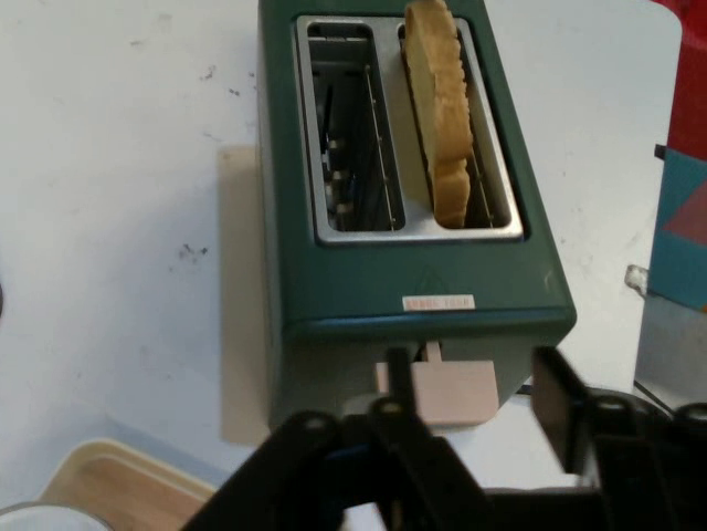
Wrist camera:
Between the toaster at pixel 421,278 and the bread at pixel 441,110, the distance is 6.9 cm.
Measured from the camera, point 46,190 is 46.7 cm away.
Point 14,329 and point 252,398 sit about 15.2 cm from each other.
As far as I can tell, the bread at pixel 441,110 is 26.8 cm from the camera.
As for point 674,343 and the toaster at pixel 421,278, the farther away is point 674,343.
